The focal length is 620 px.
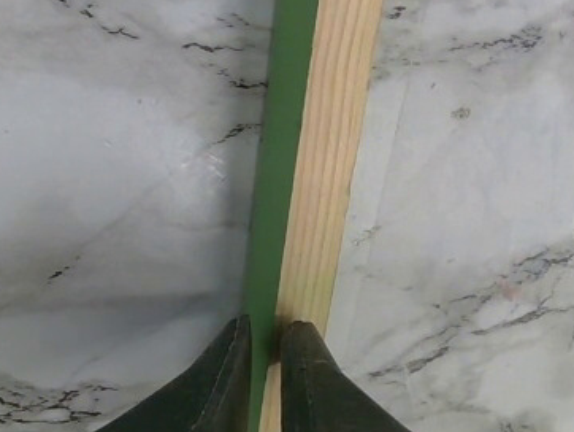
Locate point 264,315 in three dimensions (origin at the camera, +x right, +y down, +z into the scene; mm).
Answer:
(-6, 25, 157)

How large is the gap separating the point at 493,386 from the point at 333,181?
0.393ft

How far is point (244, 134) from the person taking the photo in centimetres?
15.2

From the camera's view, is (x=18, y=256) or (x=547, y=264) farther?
(x=547, y=264)

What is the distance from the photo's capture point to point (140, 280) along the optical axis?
153 millimetres

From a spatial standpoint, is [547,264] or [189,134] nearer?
[189,134]

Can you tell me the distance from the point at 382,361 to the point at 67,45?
12.9cm

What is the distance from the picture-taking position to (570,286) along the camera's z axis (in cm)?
22.1

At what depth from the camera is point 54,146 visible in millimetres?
135

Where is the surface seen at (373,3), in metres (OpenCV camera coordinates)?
(0.020, -0.048, 0.144)

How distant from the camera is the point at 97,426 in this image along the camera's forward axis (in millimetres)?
162

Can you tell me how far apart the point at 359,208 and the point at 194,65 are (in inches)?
2.36

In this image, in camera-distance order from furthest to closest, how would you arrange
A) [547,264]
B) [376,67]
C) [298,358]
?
[547,264]
[376,67]
[298,358]

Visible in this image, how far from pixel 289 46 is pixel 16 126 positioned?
0.061 m

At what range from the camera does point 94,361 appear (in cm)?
15.5

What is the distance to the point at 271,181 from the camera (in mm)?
151

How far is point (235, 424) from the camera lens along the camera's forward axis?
105 millimetres

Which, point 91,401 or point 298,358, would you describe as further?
point 91,401

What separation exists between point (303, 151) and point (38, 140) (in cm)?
5.7

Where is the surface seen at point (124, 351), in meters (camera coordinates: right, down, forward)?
(-0.042, 0.035, 0.158)

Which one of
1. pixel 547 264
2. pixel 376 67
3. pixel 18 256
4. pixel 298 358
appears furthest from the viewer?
pixel 547 264

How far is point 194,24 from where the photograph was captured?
138 mm
